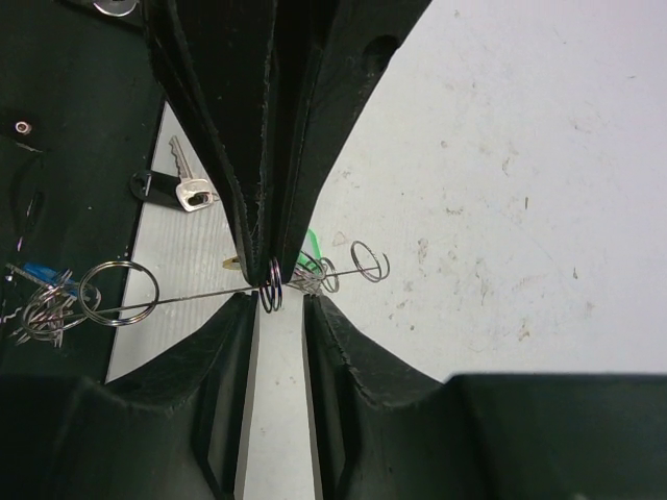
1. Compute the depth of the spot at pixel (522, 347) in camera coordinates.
roughly 43.1 centimetres
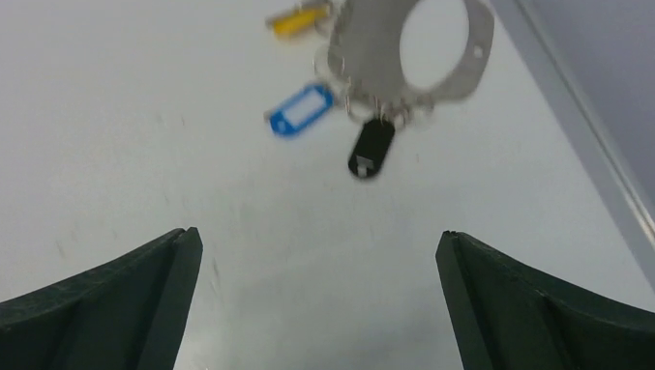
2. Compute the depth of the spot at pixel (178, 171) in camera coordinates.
roughly 26.2 centimetres
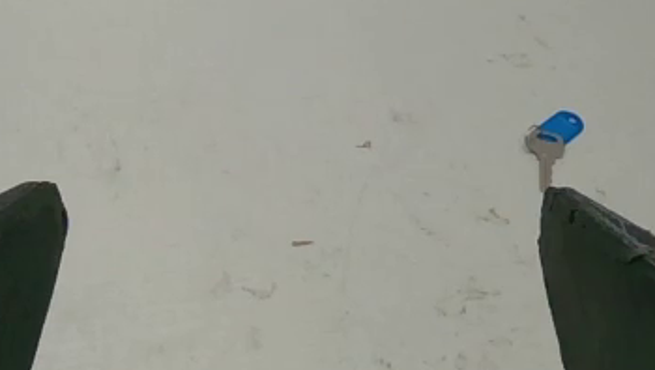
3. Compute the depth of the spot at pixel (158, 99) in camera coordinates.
roughly 54.6 centimetres
